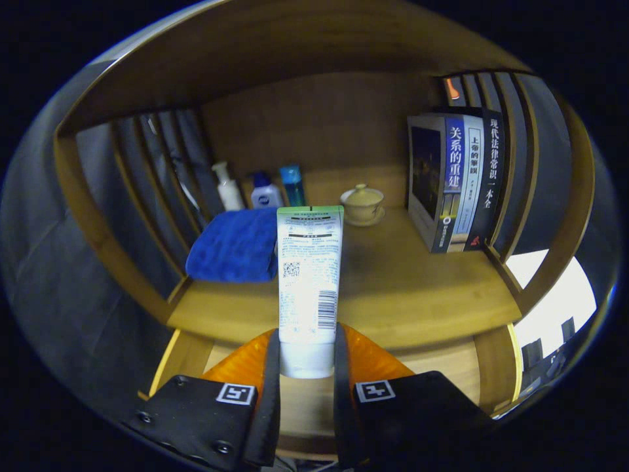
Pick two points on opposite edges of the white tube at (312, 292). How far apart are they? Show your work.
Actual size ≈ 3.4 cm
Edge pixels: (278, 292), (338, 292)
Apparent size = 338 - 278 = 60 px
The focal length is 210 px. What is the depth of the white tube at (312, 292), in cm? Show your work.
Distance = focal length × actual size / apparent size = 210 × 3.4 / 60 = 11.9 cm
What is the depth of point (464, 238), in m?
0.282
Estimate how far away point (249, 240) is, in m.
0.361
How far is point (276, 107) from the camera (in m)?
0.349
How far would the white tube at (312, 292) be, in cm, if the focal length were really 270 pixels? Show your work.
Distance = focal length × actual size / apparent size = 270 × 3.4 / 60 = 15.3 cm
